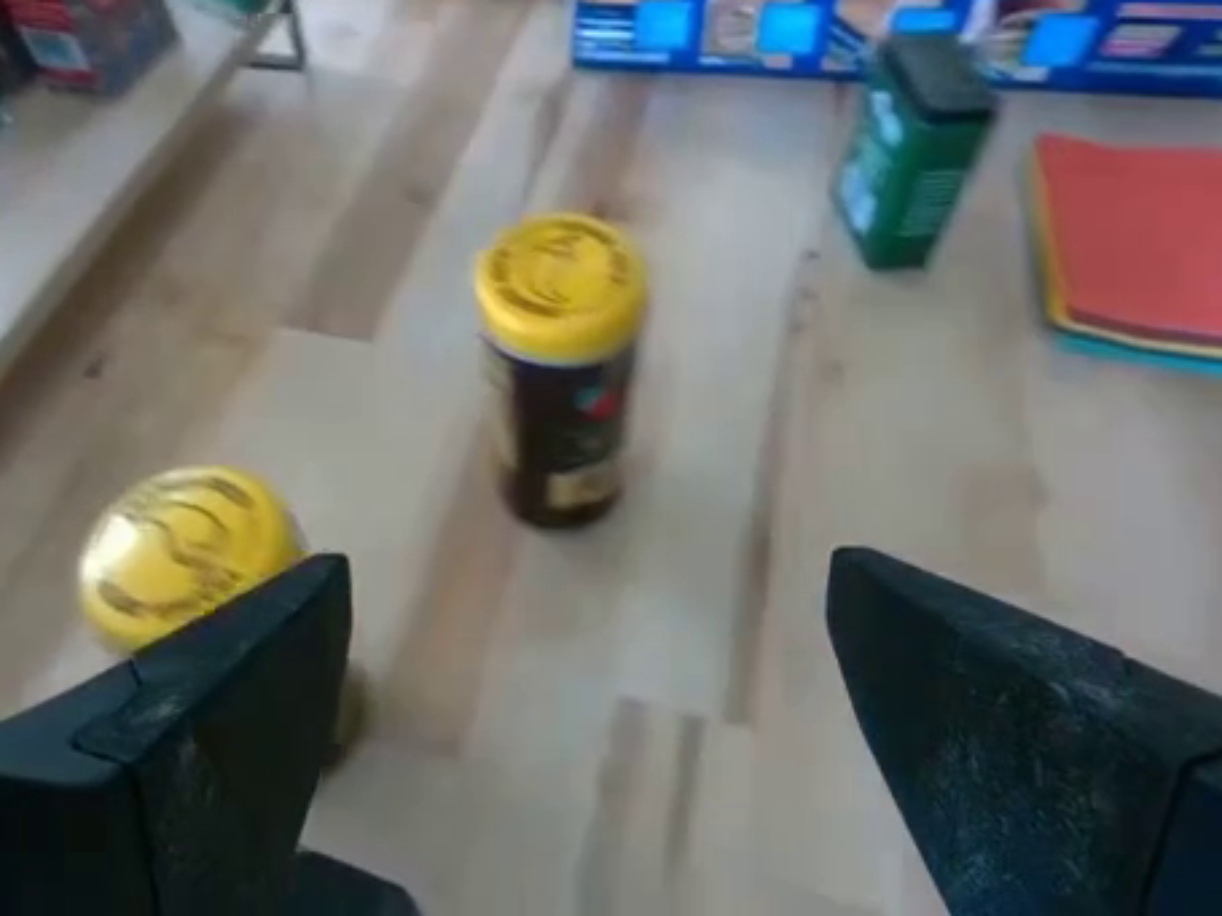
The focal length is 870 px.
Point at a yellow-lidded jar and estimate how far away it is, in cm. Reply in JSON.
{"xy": [562, 288], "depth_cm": 23.9}
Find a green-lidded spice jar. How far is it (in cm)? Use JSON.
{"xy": [927, 114], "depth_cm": 33.1}
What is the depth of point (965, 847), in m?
0.080
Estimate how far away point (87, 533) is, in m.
0.328
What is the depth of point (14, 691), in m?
0.292
